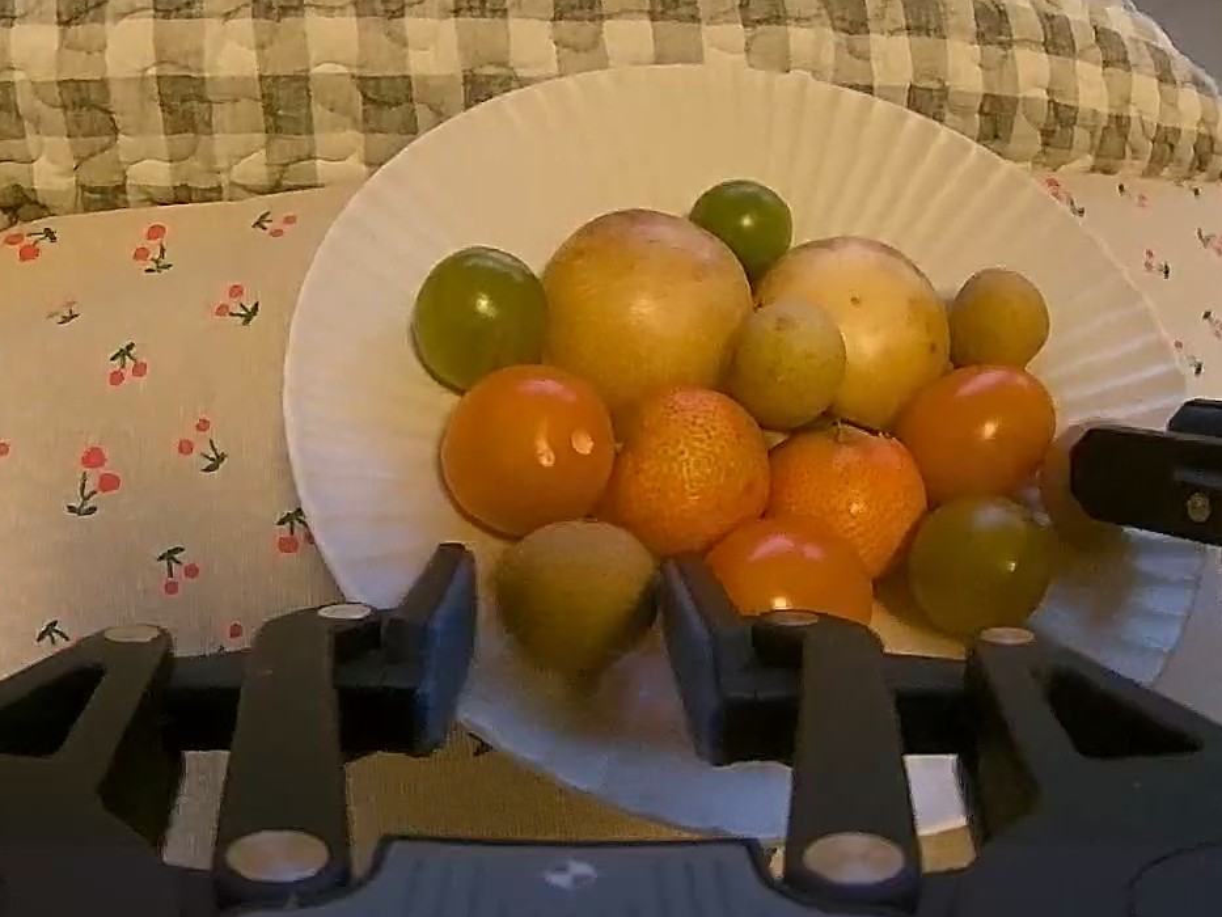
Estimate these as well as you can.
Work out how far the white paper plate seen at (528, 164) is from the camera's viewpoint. 9.9in
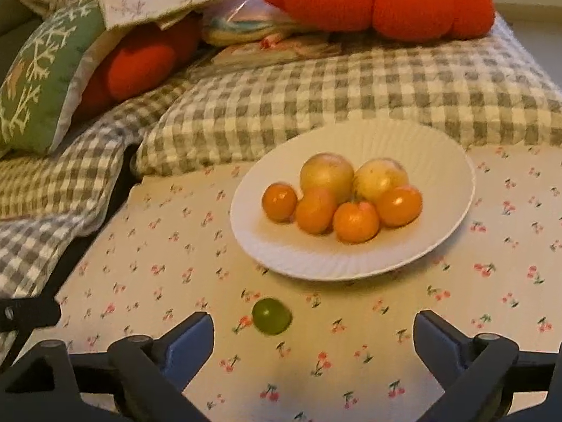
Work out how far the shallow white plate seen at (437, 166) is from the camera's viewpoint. 13.7in
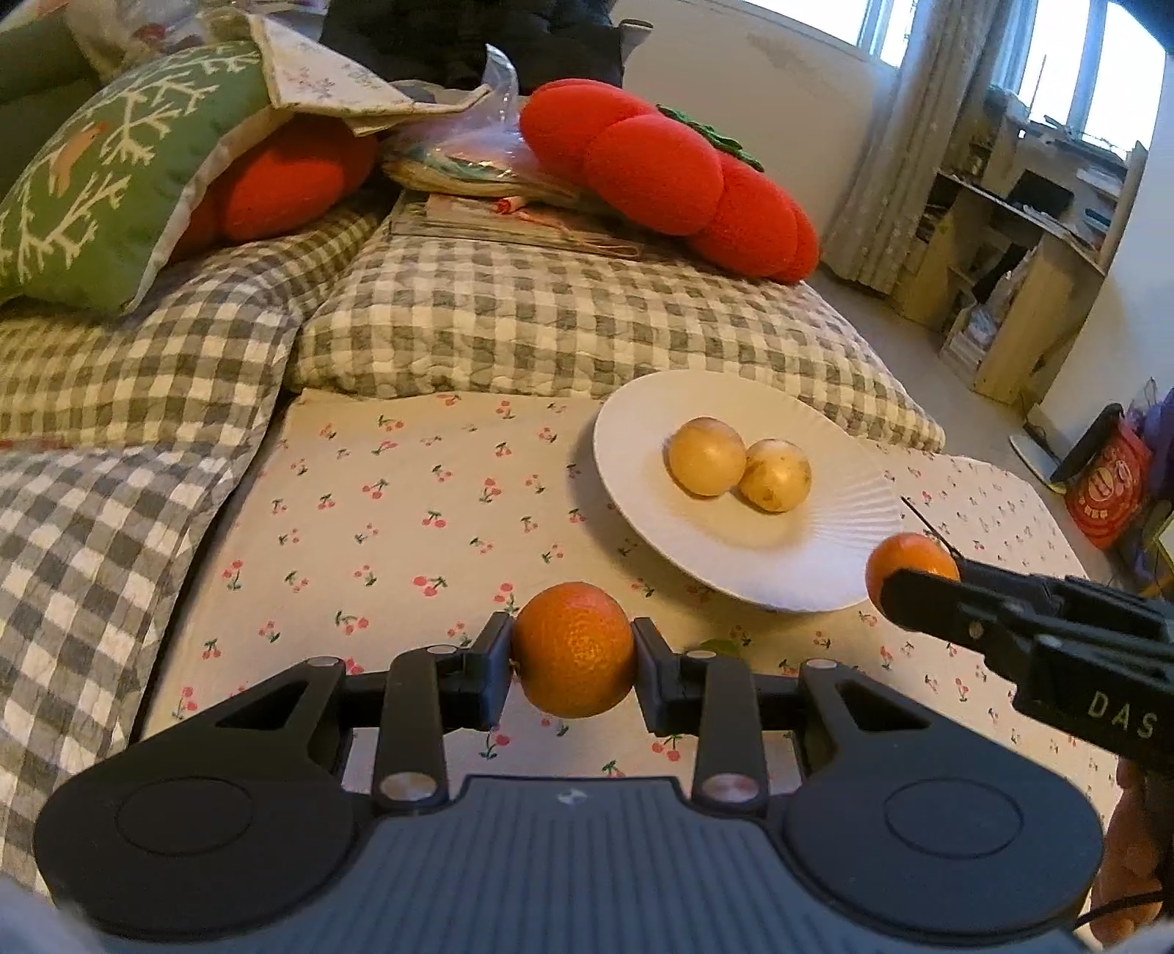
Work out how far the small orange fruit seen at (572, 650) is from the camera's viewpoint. 5.0in
